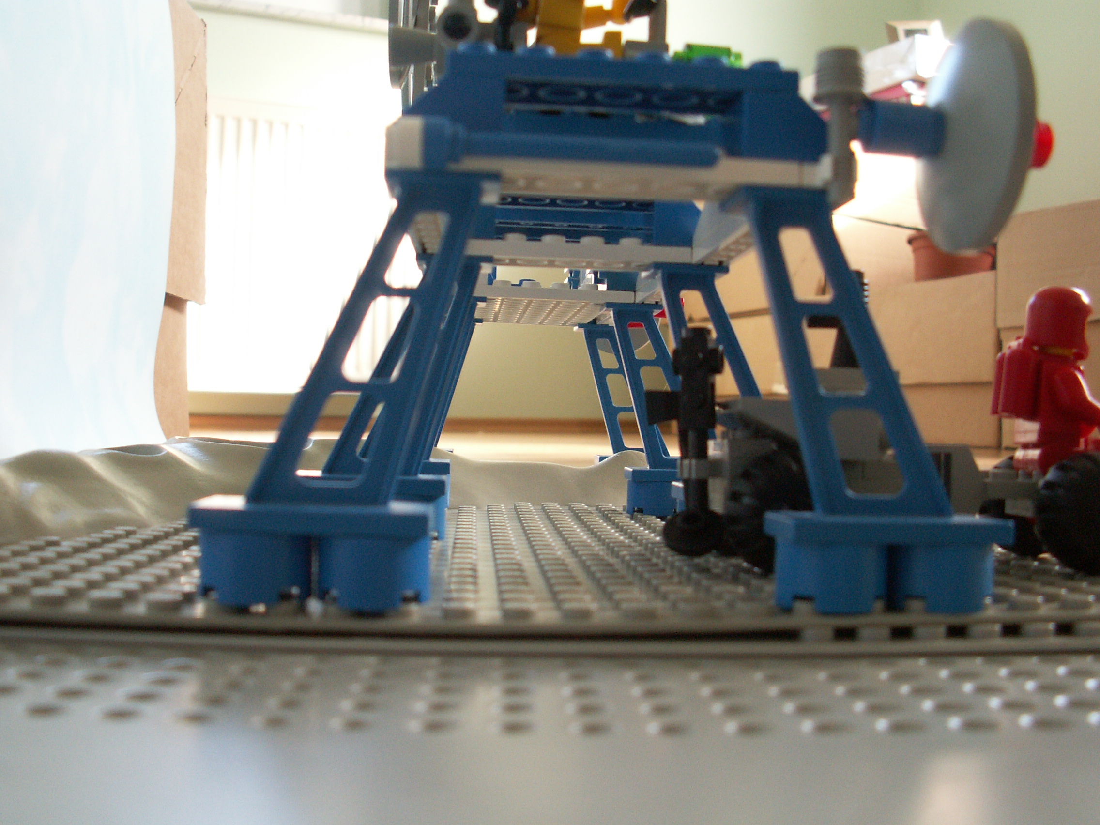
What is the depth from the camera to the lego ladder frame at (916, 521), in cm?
16.3
